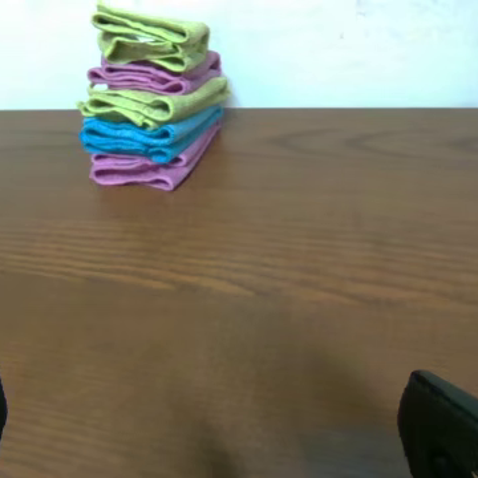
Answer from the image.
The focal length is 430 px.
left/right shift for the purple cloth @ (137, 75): left: 6 centimetres
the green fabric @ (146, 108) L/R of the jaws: left
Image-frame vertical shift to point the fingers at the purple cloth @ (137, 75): up
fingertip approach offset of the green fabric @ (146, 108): 37 centimetres
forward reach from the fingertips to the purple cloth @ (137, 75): 40 centimetres
